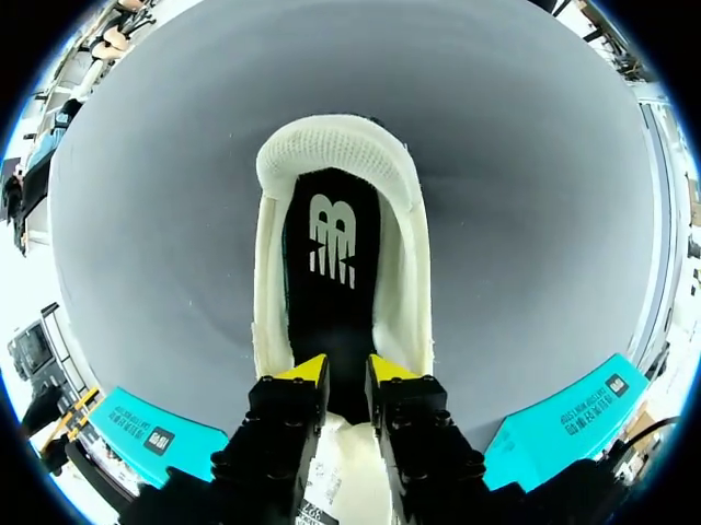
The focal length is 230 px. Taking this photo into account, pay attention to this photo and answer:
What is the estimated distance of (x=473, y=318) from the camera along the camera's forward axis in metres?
0.18

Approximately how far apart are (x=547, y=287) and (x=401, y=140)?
20.4cm

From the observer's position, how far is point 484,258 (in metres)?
0.17

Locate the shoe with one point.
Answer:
(408,284)

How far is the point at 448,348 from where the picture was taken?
0.636ft

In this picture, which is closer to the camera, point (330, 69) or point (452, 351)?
point (330, 69)

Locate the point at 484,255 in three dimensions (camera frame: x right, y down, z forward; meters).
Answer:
(0.114, -0.011, 0.171)

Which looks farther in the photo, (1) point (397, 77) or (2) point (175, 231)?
(2) point (175, 231)

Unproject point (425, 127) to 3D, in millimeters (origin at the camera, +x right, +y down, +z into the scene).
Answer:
(59, -109, 148)

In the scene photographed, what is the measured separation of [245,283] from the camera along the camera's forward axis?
7.33 inches

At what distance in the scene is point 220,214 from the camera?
0.564ft

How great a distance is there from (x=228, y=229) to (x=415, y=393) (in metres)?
0.18

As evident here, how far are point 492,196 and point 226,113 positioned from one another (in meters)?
0.24

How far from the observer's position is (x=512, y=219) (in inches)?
6.35

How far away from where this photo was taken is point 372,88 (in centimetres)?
14.1

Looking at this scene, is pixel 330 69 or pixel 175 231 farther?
pixel 175 231

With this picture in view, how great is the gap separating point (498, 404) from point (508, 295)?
6.40 inches

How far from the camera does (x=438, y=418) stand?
0.207ft
